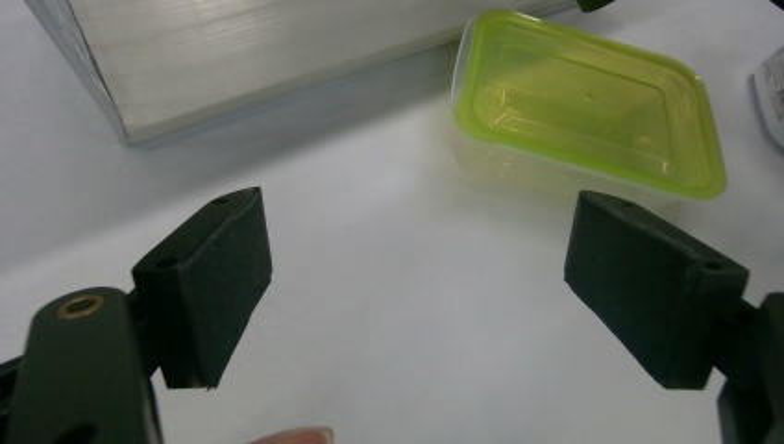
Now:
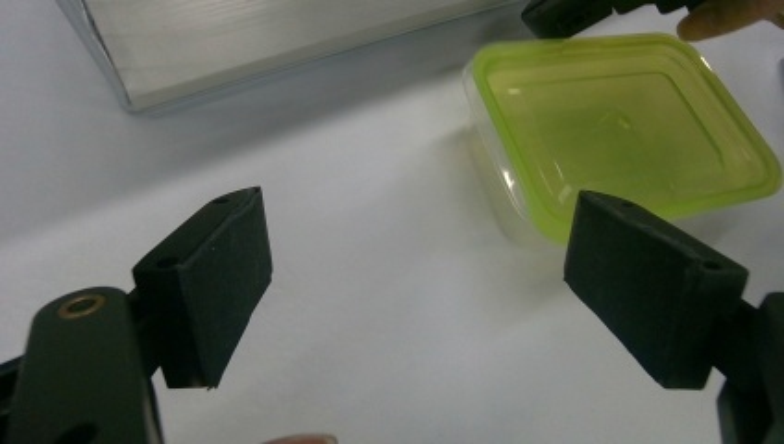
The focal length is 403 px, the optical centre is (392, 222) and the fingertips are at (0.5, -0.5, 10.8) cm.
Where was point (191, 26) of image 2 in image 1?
[186, 64]
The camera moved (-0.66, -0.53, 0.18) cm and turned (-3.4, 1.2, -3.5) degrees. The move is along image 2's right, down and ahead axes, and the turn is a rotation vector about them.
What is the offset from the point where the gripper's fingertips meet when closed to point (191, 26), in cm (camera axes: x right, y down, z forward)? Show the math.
Same point in image 1: (186, 64)
Lens distortion: small
With the camera's turn undone = (186, 64) rotated by (3.4, -1.2, 3.5) degrees = (181, 21)
Parallax in x = 181 - 191 = -10 px
Pixels from centre = 181 - 392 = -211 px
Depth = (focal length · move right - pixels from centre · move ahead) / parallax = (403 · (-0.66) - (-211) · 0.18) / (-10) = (-265.98 - (-37.98)) / (-10) = -228 / (-10) = 22.8 cm
Right of the camera ≈ -11.5 cm
Down from the camera ≈ -11.2 cm
From the fingertips = (right, down, depth) - fingertips = (-11.5, -11.2, 22.8) - (0.5, -0.5, 10.8) = (-12.0, -10.7, 12.0) cm
Between the fingers? no
